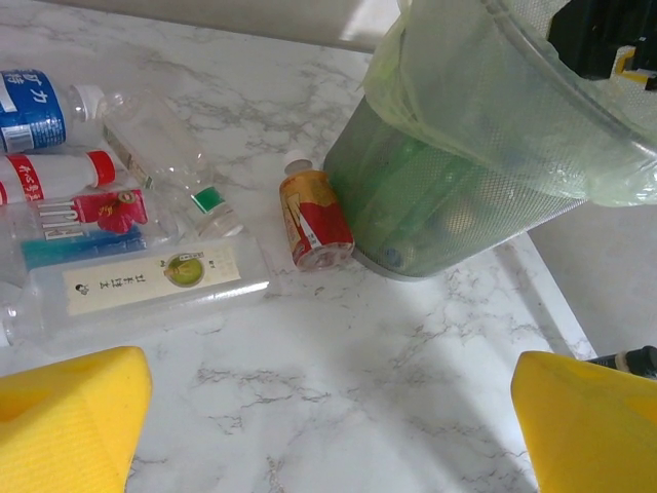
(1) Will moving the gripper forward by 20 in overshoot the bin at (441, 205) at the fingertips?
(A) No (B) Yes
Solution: B
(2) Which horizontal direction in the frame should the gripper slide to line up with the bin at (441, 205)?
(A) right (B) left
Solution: A
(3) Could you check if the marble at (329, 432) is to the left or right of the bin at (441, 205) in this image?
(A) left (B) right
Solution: A
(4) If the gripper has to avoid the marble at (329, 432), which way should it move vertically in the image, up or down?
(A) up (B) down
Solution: A
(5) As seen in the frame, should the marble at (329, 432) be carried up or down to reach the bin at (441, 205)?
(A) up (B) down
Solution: A
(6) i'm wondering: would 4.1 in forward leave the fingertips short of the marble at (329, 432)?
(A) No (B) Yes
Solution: B
